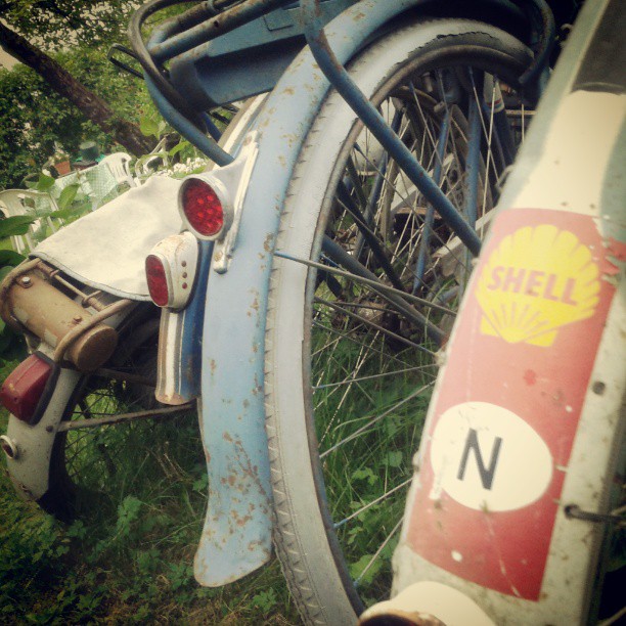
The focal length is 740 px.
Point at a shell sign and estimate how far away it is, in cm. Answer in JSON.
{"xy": [512, 399], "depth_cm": 34.7}
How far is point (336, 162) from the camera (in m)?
0.479
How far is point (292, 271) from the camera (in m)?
0.464
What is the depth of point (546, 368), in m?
0.345
